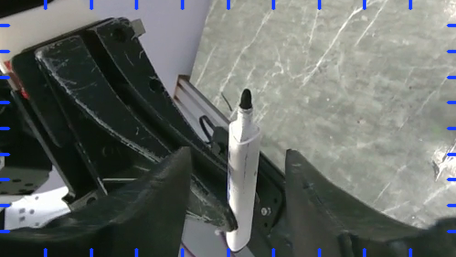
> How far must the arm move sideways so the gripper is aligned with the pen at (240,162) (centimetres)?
0.2 cm right
